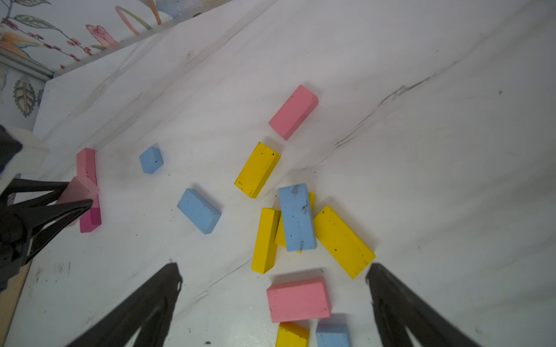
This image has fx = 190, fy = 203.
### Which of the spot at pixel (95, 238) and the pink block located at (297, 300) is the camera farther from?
The spot at pixel (95, 238).

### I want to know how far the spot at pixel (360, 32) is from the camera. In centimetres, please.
24.5 cm.

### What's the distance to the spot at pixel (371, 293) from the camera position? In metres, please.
0.094 m.

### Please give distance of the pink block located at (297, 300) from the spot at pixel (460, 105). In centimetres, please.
24.4 cm.

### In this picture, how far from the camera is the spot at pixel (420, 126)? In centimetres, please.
20.2 cm.

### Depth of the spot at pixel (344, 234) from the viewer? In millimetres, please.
191 mm.

